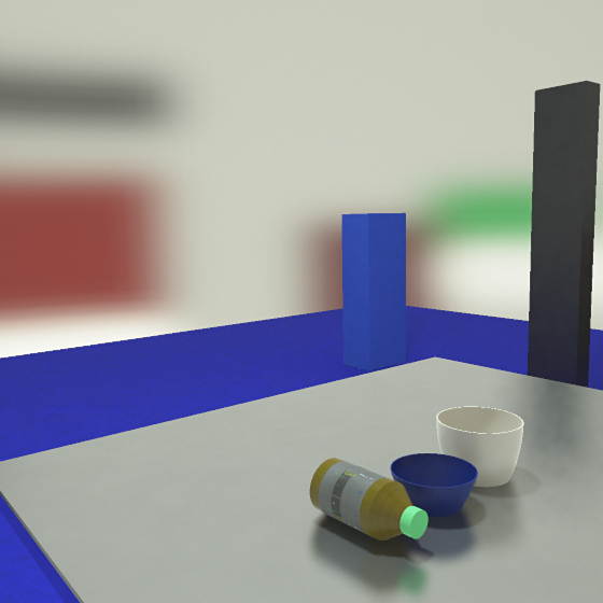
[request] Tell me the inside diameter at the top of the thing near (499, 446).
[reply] approx. 0.109 m
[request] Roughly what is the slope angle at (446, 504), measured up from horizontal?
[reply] approx. 66 deg
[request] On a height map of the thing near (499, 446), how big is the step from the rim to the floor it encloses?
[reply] approx. 0.072 m
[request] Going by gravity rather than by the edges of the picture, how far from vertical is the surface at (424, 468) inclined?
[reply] approx. 22 deg
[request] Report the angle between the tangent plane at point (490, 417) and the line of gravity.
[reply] approx. 4 deg
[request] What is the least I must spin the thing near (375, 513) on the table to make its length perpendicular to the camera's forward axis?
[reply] approx. 49 deg
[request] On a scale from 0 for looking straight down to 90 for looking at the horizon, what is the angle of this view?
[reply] approx. 82 deg
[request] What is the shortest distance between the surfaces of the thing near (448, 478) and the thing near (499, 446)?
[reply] approx. 0.011 m
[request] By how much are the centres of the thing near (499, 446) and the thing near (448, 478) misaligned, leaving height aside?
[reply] approx. 0.117 m
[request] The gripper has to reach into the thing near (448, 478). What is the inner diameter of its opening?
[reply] approx. 0.101 m
